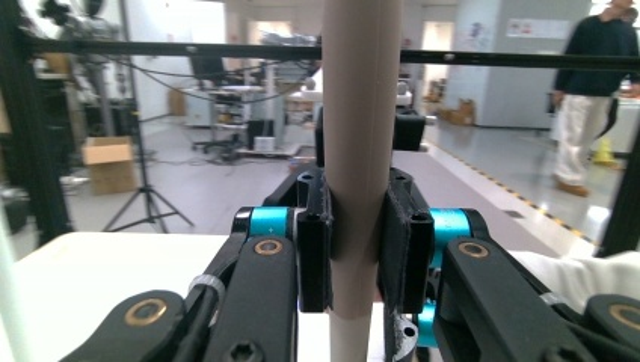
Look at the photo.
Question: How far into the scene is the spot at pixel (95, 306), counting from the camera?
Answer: I'd say 0.401 m.

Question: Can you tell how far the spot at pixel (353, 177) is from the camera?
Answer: The depth is 0.085 m.

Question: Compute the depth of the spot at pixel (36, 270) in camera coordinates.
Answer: Roughly 0.473 m from the viewpoint.

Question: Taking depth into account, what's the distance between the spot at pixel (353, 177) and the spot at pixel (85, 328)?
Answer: I get 0.417 m.

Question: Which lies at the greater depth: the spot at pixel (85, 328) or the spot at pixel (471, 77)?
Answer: The spot at pixel (471, 77) lies farther out.

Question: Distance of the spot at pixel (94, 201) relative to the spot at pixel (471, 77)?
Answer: Close to 5.556 m.

